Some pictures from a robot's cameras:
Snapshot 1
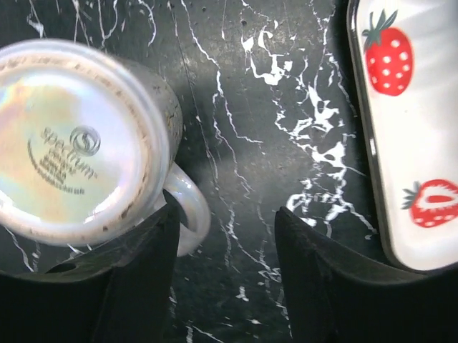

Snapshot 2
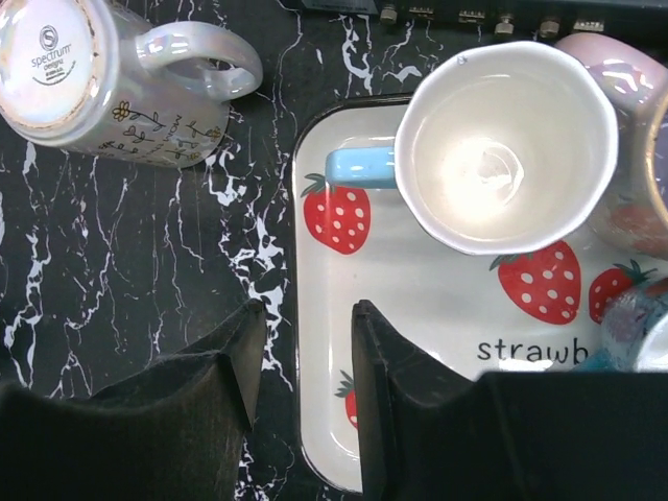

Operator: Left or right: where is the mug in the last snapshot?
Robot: left
